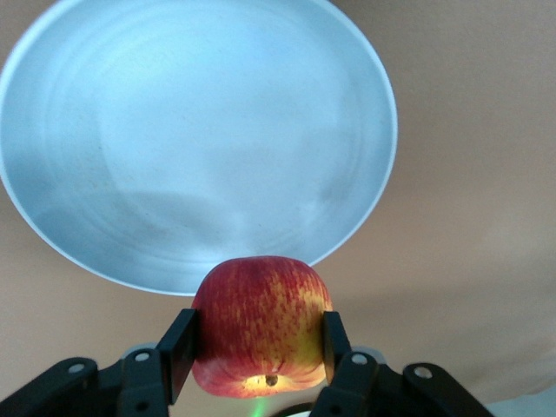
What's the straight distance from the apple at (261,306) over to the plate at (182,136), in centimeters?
9.9 cm

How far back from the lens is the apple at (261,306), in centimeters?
14.0 cm

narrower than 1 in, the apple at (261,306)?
no

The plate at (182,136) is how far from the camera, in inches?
7.1 in

